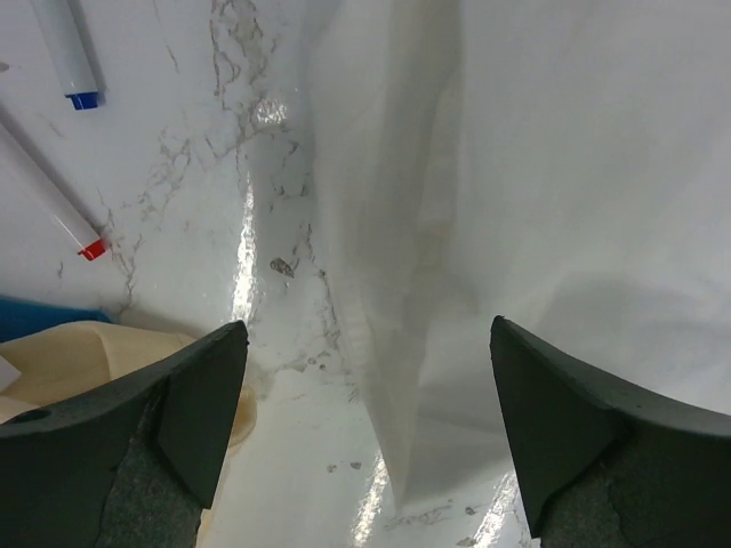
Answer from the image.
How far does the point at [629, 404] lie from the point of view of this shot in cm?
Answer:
7.8
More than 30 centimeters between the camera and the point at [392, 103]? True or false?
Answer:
False.
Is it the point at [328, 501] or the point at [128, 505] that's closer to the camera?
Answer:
point at [128, 505]
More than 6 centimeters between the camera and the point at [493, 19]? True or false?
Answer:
True.
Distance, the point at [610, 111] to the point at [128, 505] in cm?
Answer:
17.5
